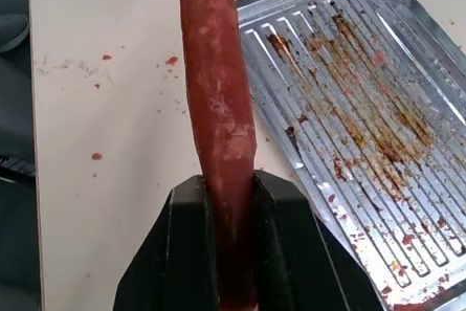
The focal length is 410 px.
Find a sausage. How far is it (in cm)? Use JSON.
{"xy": [216, 100], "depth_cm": 9.3}
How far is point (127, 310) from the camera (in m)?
0.063
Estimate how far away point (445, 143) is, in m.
0.248
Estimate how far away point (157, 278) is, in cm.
6.7
